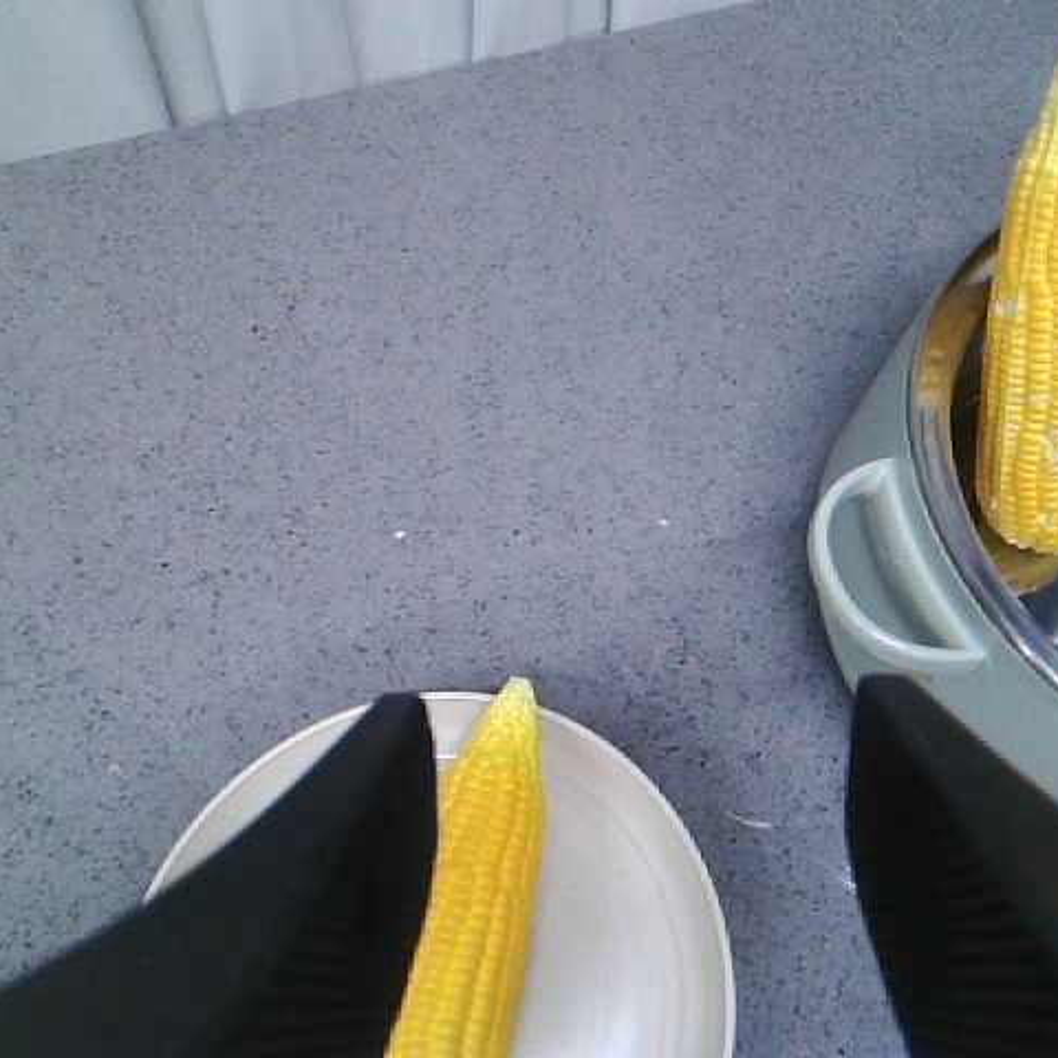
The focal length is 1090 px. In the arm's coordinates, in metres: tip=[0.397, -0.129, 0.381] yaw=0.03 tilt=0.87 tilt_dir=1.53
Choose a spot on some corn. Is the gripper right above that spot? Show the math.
Corn: pixel (472, 953)
Going straight down, the gripper lands at: (540, 967)
Gap right in the image ≈ -0.022 m
Gap up in the image ≈ 0.001 m
Image right, in the arm's axes = (cos(yaw), sin(yaw)) = (cos(0.03), sin(0.03)) = (1.000, 0.030)
Image up, in the arm's axes = (-sin(yaw), cos(yaw)) = (-0.030, 1.000)
Move = gap right × image right + gap up × image up = -0.022 × (1.000, 0.030) + 0.001 × (-0.030, 1.000) = (-0.022, 0.000) m
New position = tip + move = (0.397, -0.129) + (-0.022, 0.000) = (0.375, -0.129) m
Length of the move = √((-0.022)² + 0.000²) = 0.022 m
Lined up (within 0.02 m)? 0.022 ≥ 0.02, so no
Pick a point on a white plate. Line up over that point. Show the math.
White plate: pixel (629, 968)
Going straight down, the gripper lands at: (540, 967)
Gap right in the image ≈ 0.030 m
Gap up in the image ≈ 0.000 m
Image right, in the arm's axes = (cos(yaw), sin(yaw)) = (cos(0.03), sin(0.03)) = (1.000, 0.030)
Image up, in the arm's axes = (-sin(yaw), cos(yaw)) = (-0.030, 1.000)
Move = gap right × image right + gap up × image up = 0.030 × (1.000, 0.030) + 0.000 × (-0.030, 1.000) = (0.030, 0.001) m
New position = tip + move = (0.397, -0.129) + (0.030, 0.001) = (0.427, -0.128) m
Length of the move = √(0.030² + 0.001²) = 0.030 m
Lined up already (within 0.02 m)? 0.030 ≥ 0.02, so no
